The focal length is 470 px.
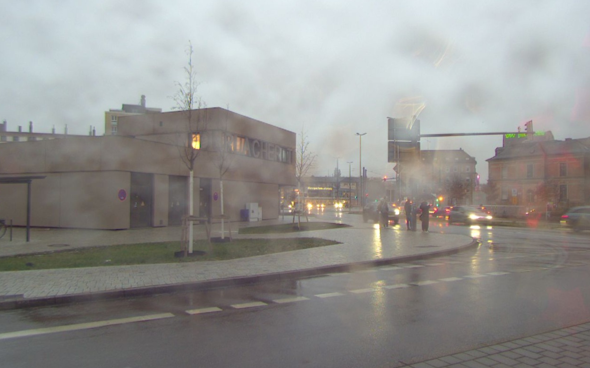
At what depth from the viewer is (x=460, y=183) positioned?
75473mm

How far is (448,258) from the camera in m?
11.4

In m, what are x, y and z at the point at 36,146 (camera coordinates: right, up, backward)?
(-14.07, 1.97, -25.11)

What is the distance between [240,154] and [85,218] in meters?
12.8

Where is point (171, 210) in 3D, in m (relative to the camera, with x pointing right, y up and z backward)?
(-7.32, -1.50, -27.39)

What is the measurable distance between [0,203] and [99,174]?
7837 millimetres

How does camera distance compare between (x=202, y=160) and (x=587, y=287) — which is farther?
(x=202, y=160)

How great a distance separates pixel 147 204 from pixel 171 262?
52.0ft

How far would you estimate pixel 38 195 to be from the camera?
24.8m

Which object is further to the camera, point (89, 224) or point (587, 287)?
point (89, 224)

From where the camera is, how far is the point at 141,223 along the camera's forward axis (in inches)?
976

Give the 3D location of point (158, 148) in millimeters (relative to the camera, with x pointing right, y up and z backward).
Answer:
(-7586, 1899, -25692)

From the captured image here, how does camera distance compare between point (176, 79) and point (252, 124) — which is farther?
point (252, 124)

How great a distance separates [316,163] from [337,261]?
1598 centimetres

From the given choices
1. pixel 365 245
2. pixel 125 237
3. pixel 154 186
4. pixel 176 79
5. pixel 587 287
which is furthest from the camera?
pixel 154 186

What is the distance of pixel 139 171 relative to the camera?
24704 millimetres

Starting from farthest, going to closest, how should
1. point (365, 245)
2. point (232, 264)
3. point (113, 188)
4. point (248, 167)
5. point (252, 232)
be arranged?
point (248, 167) → point (113, 188) → point (252, 232) → point (365, 245) → point (232, 264)

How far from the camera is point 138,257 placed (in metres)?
12.0

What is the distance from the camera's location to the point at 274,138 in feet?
129

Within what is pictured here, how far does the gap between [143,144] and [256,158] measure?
12.5 meters

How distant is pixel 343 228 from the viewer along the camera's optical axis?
77.8 ft

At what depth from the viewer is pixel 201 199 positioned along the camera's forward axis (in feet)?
99.7

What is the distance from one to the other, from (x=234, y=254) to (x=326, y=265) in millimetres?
3349
